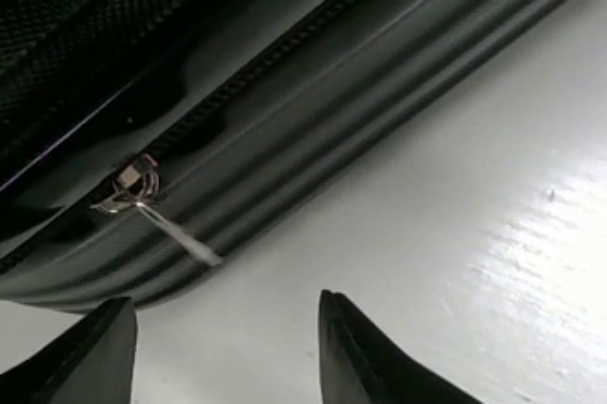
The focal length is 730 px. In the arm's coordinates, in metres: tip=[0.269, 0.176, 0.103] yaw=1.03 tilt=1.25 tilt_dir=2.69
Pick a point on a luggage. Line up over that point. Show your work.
Luggage: pixel (19, 35)
Going straight down, the gripper lands at: (302, 369)
Error right in the image ≈ -0.010 m
Error up in the image ≈ 0.024 m
Image right, in the arm's axes = (cos(yaw), sin(yaw)) = (cos(1.03), sin(1.03)) = (0.515, 0.857)
Image up, in the arm's axes = (-sin(yaw), cos(yaw)) = (-0.857, 0.515)
Move = error right · image right + error up · image up = -0.010 · (0.515, 0.857) + 0.024 · (-0.857, 0.515) = (-0.026, 0.004) m
Target = tip + move = (0.269, 0.176) + (-0.026, 0.004) = (0.243, 0.180) m
Length of the move = √((-0.026)² + 0.004²) = 0.026 m
Lined up before the move (within 0.02 m)? 0.026 ≥ 0.02, so no
